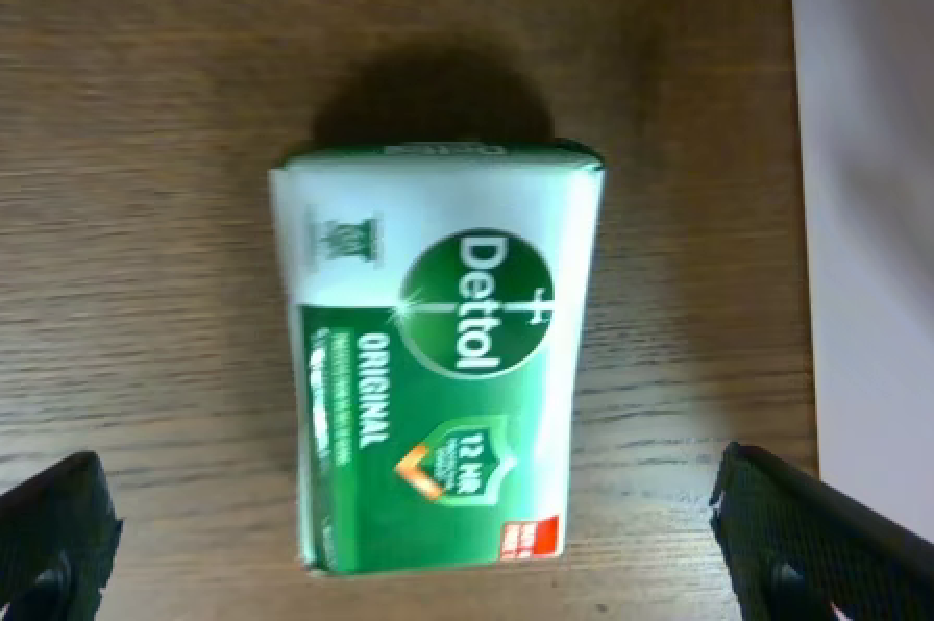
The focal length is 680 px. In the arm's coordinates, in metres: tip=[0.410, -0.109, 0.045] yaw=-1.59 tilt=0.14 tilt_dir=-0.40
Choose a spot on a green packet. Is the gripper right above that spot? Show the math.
Green packet: at (436, 232)
Going straight down, the gripper lands at: (411, 388)
Error right in the picture ≈ 0.003 m
Error up in the picture ≈ 0.029 m
Picture right, in the arm's axes = (cos(yaw), sin(yaw)) = (cos(-1.59), sin(-1.59)) = (-0.019, -1.000)
Picture up, in the arm's axes = (-sin(yaw), cos(yaw)) = (1.000, -0.019)
Move = error right × picture right + error up × picture up = 0.003 × (-0.019, -1.000) + 0.029 × (1.000, -0.019) = (0.029, -0.004) m
New position = tip + move = (0.410, -0.109) + (0.029, -0.004) = (0.439, -0.113) m
Distance to move = √(0.029² + (-0.004)²) = 0.029 m
Lined up (within 0.02 m)? 0.029 ≥ 0.02, so no
